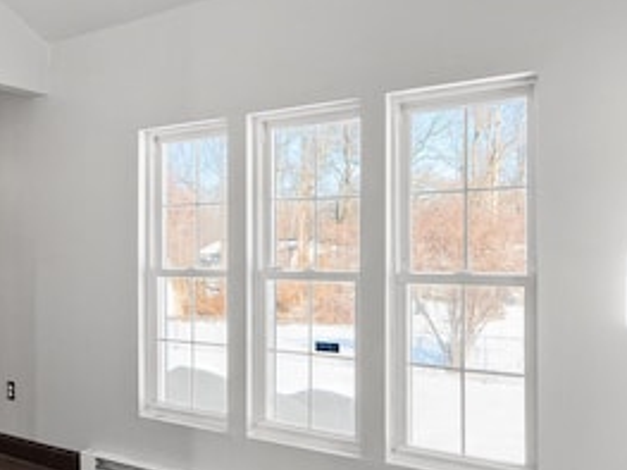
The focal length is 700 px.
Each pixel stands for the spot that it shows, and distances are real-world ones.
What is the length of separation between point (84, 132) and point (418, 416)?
2.38 m

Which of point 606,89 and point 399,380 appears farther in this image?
point 399,380

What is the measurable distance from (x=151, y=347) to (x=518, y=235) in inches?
80.0

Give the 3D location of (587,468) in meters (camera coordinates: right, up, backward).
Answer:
(0.94, -0.81, -2.55)

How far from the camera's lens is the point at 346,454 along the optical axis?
309cm

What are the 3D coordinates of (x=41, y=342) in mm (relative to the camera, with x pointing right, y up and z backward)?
(-1654, -646, -4147)

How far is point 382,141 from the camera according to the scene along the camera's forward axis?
297 cm

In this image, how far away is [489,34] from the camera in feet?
8.91

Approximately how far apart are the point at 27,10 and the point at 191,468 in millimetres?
2679

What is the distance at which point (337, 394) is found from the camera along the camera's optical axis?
3.20 meters

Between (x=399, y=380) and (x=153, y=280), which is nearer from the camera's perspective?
(x=399, y=380)

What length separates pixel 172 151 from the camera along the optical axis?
3.76 metres

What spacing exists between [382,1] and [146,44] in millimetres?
1377

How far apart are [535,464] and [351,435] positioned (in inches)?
31.2

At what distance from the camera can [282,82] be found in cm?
322

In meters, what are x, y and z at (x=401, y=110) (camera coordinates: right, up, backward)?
(0.36, 0.53, -3.00)

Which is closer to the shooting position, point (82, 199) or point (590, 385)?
point (590, 385)

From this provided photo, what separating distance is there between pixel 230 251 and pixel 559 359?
1583mm

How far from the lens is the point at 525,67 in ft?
8.69

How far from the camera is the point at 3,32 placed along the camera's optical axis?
3867mm

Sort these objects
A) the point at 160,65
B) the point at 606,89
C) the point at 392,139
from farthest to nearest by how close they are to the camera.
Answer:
the point at 160,65
the point at 392,139
the point at 606,89

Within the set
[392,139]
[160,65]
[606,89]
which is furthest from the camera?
[160,65]

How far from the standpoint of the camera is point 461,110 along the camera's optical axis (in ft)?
9.48
